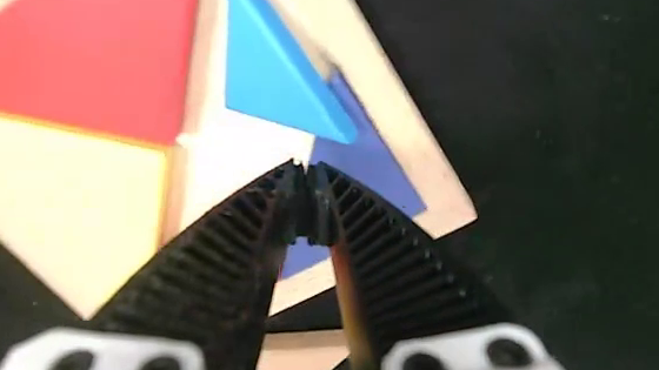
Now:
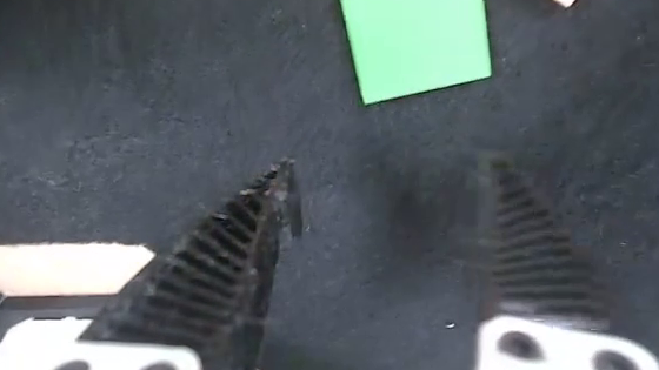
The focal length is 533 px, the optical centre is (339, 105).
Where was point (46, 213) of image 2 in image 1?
out of view
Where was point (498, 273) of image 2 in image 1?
on the gripper
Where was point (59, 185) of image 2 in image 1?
out of view
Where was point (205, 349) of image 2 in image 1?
on the gripper
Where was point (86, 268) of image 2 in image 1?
out of view
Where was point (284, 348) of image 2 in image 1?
out of view
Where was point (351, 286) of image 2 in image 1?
out of view
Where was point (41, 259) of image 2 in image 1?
out of view
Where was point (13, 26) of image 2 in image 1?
out of view
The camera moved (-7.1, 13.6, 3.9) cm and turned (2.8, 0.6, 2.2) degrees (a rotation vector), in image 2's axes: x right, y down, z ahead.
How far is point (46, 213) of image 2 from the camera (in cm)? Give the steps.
In image 1: out of view, so can't triangulate
Depth ≈ 17.3 cm
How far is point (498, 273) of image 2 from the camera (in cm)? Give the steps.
In image 1: it moves with the camera, so can't triangulate
Depth ≈ 9.2 cm
